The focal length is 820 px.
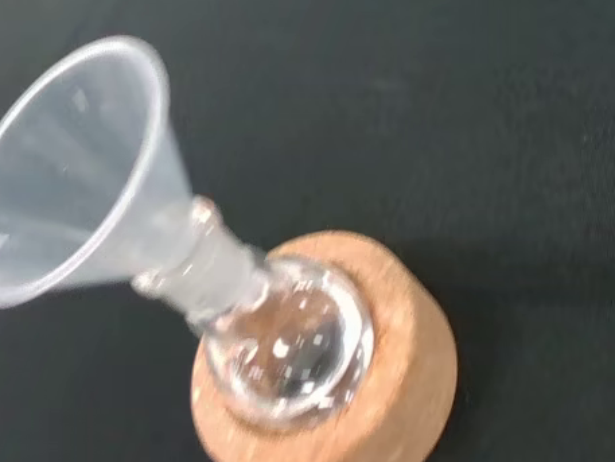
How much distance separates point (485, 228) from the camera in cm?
27.6

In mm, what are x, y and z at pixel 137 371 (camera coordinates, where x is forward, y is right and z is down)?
(329, -68, 56)

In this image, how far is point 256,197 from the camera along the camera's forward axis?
34.7 centimetres

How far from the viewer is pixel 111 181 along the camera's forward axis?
20.9 centimetres

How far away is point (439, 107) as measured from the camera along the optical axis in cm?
31.8

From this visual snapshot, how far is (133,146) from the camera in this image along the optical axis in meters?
0.199

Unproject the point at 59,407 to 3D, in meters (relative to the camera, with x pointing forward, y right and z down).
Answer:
(0.343, -0.103, 0.074)

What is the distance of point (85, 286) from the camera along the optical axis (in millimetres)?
379

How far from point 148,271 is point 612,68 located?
181 mm

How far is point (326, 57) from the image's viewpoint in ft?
1.226

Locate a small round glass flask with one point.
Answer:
(287, 349)

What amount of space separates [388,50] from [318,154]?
0.056 meters

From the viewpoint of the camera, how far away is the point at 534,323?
0.814ft

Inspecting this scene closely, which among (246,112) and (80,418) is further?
(246,112)

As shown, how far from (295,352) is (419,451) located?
46mm

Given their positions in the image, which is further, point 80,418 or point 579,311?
point 80,418

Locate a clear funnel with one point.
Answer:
(70, 181)

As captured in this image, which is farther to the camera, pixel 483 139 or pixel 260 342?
pixel 483 139

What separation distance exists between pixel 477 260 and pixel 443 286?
14 mm
